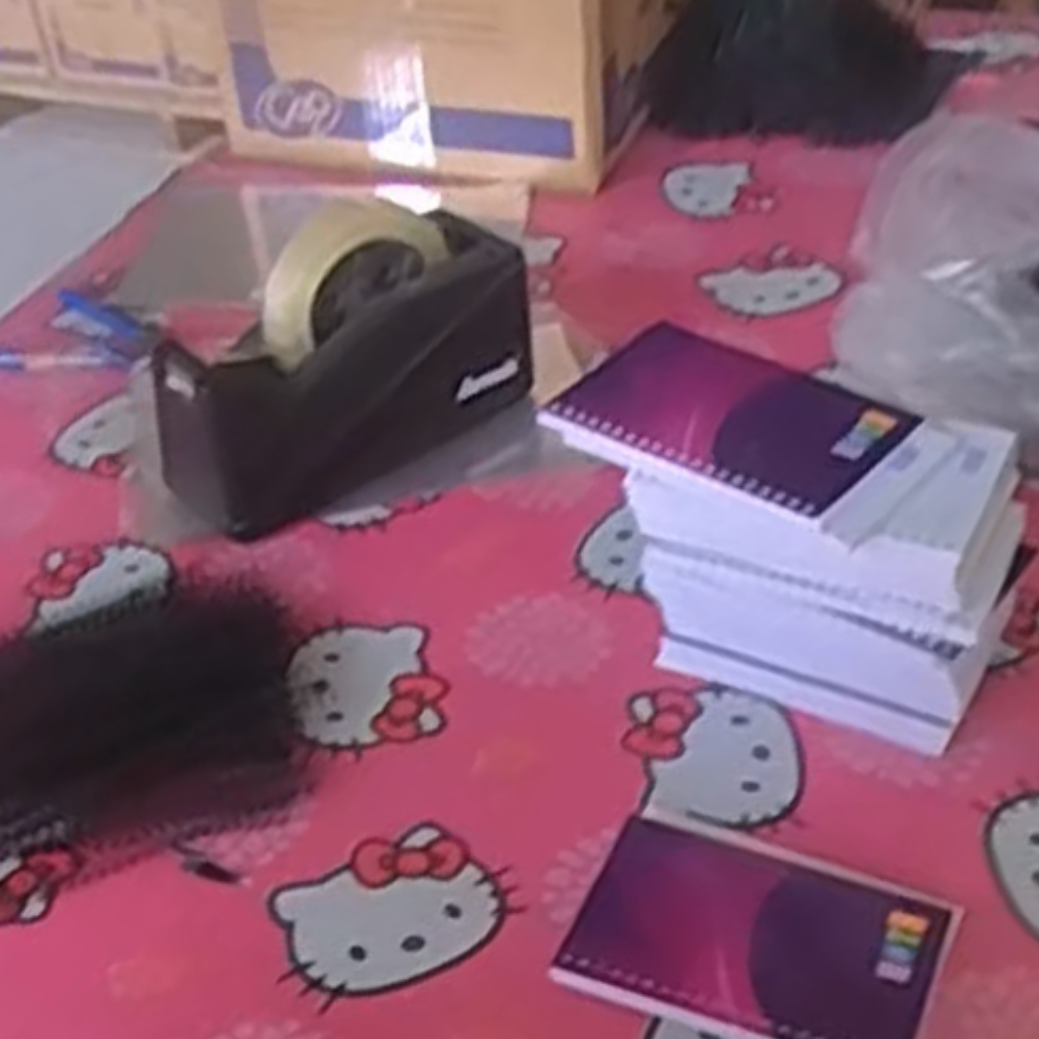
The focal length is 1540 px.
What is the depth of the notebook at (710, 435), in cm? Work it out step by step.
Edges: (543, 408), (923, 426)
True size ≈ 14.7 cm
Size in the image = √((923 − 543)² + (426 − 408)²) = 380 px
Distance = focal length × true size ÷ size in the image = 1540 × 14.7 ÷ 380 = 59.6 cm
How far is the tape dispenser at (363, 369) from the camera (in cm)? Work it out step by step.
Edges: (158, 464), (523, 253)
True size ≈ 21.4 cm
Size in the image = √((523 − 158)² + (464 − 253)²) = 422 px
Distance = focal length × true size ÷ size in the image = 1540 × 21.4 ÷ 422 = 78.1 cm
